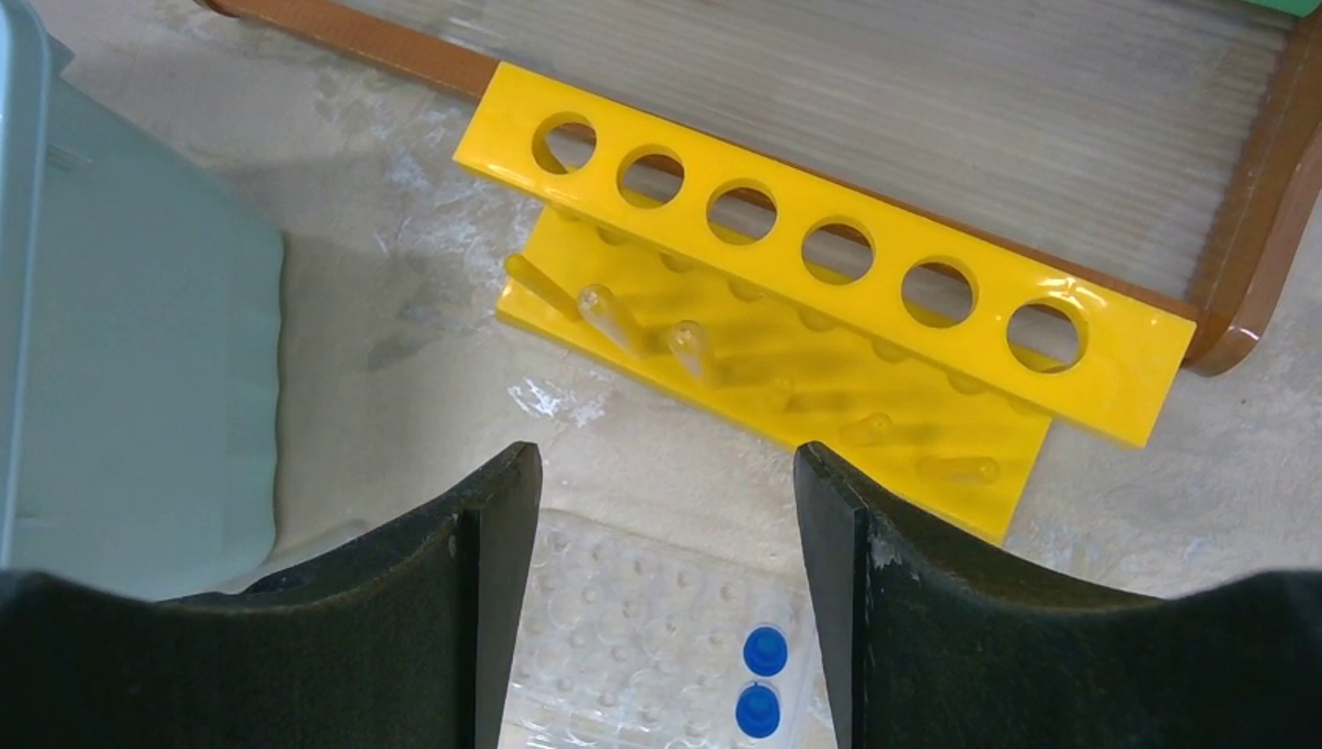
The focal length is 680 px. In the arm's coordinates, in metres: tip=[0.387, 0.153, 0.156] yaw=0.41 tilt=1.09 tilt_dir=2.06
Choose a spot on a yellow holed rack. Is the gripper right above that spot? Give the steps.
Yellow holed rack: at (791, 347)
Going straight down, the gripper lands at: (723, 481)
Error right in the picture ~ 0.030 m
Error up in the picture ~ 0.054 m
Picture right, in the arm's axes = (cos(yaw), sin(yaw)) = (cos(0.41), sin(0.41)) = (0.917, 0.399)
Picture up, in the arm's axes = (-sin(yaw), cos(yaw)) = (-0.399, 0.917)
Move = error right * picture right + error up * picture up = 0.030 * (0.917, 0.399) + 0.054 * (-0.399, 0.917) = (0.006, 0.061) m
Target = tip + move = (0.387, 0.153) + (0.006, 0.061) = (0.393, 0.214) m
Distance to move = sqrt(0.006**2 + 0.061**2) = 0.061 m
Lined up (within 0.02 m)? 0.061 >= 0.02, so no
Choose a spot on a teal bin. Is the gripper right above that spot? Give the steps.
Teal bin: at (139, 256)
Going straight down, the gripper lands at: (723, 481)
Error right in the picture ~ -0.193 m
Error up in the picture ~ 0.076 m
Picture right, in the arm's axes = (cos(yaw), sin(yaw)) = (cos(0.41), sin(0.41)) = (0.917, 0.399)
Picture up, in the arm's axes = (-sin(yaw), cos(yaw)) = (-0.399, 0.917)
Move = error right * picture right + error up * picture up = -0.193 * (0.917, 0.399) + 0.076 * (-0.399, 0.917) = (-0.207, -0.007) m
Target = tip + move = (0.387, 0.153) + (-0.207, -0.007) = (0.180, 0.146) m
Distance to move = sqrt((-0.207)**2 + (-0.007)**2) = 0.207 m
Lined up (within 0.02 m)? 0.207 >= 0.02, so no
